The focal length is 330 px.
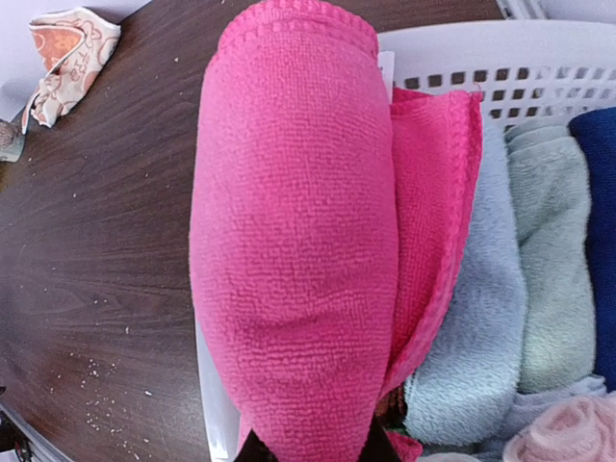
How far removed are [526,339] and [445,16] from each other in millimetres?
242

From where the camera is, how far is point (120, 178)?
1.042 ft

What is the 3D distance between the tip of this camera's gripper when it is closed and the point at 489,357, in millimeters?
78

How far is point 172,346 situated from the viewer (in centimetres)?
26.6

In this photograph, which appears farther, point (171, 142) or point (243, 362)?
point (171, 142)

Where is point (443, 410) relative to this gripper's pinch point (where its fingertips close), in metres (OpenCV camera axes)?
(0.056, 0.026, 0.029)

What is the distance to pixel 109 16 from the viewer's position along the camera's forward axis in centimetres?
36.9

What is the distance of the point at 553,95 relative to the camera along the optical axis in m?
0.117

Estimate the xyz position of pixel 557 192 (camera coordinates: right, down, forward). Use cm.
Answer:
(11.0, -1.6, 11.7)

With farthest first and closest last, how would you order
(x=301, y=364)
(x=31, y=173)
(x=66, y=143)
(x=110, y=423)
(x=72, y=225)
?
(x=31, y=173), (x=66, y=143), (x=72, y=225), (x=110, y=423), (x=301, y=364)

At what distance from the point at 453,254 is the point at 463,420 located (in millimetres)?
88

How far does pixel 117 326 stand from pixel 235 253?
1.037ft

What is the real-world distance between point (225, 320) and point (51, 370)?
1.684 ft

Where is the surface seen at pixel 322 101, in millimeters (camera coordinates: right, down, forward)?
(2, -28, 68)

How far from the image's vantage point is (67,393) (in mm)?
331

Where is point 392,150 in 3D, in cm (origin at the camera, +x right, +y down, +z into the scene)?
(2.3, -2.3, 9.2)

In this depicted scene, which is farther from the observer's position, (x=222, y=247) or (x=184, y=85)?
(x=184, y=85)

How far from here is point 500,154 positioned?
0.127 meters

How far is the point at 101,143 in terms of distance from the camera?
344 millimetres

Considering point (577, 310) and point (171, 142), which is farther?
point (171, 142)

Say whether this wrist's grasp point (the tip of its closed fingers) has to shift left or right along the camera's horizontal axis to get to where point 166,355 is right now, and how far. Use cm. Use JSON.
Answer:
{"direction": "left", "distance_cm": 13.7}

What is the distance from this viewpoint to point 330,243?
0.216ft

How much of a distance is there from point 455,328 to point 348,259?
8.6 cm

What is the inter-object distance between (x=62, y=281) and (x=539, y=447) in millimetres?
502

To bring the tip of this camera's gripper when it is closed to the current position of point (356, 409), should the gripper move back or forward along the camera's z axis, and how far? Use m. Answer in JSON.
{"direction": "back", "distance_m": 0.030}

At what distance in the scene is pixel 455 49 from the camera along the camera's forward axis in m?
0.109

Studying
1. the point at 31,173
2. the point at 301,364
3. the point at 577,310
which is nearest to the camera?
the point at 301,364
